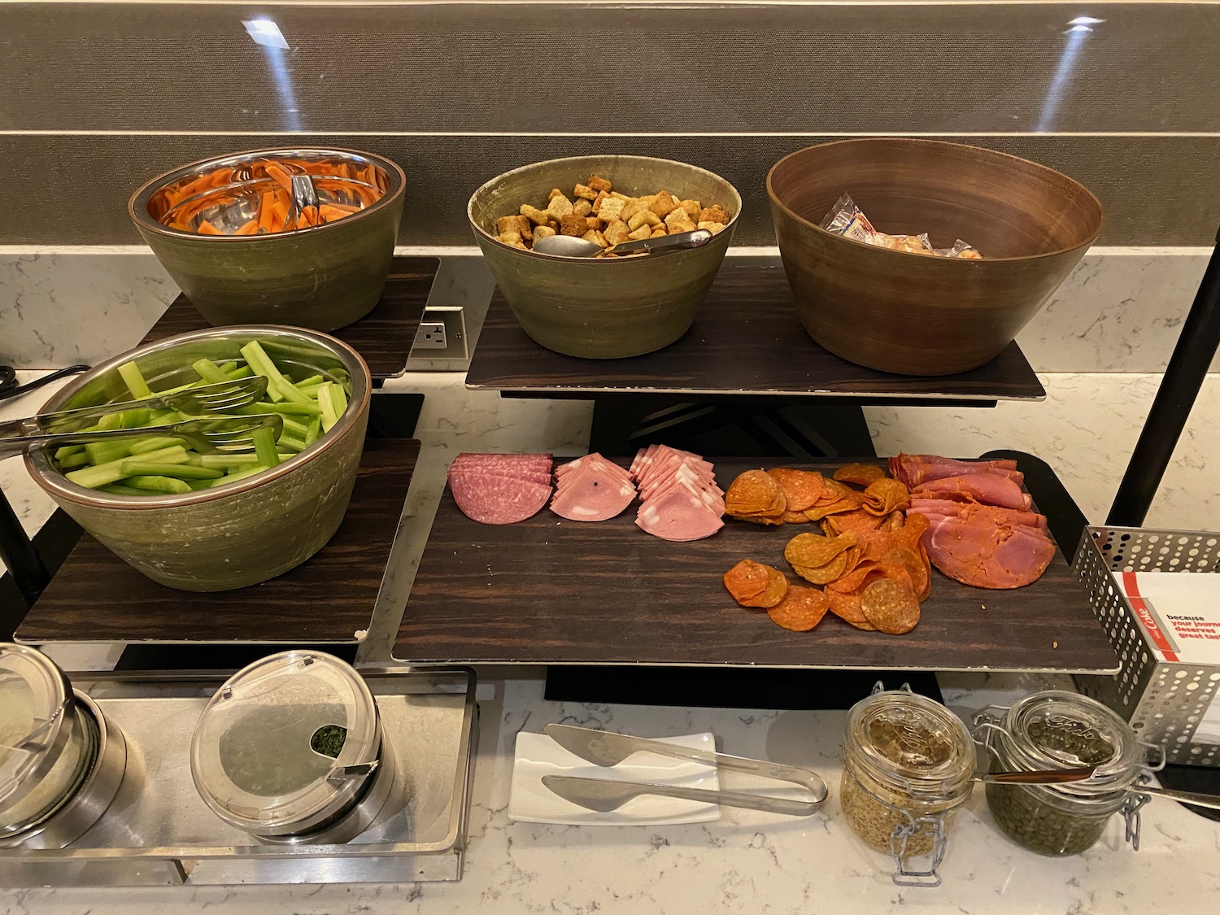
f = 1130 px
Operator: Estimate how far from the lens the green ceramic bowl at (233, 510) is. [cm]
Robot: Somewhere near 88.2 cm.
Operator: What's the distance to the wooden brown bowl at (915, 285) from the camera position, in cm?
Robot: Maybe 97.7 cm.
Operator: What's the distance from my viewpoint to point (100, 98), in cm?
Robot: About 124.1 cm from the camera.
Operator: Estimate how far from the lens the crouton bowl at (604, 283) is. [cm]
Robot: Roughly 100.9 cm from the viewpoint.
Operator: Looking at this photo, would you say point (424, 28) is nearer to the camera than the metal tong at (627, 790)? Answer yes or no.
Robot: No.
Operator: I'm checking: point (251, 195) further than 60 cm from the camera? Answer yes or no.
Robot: Yes.
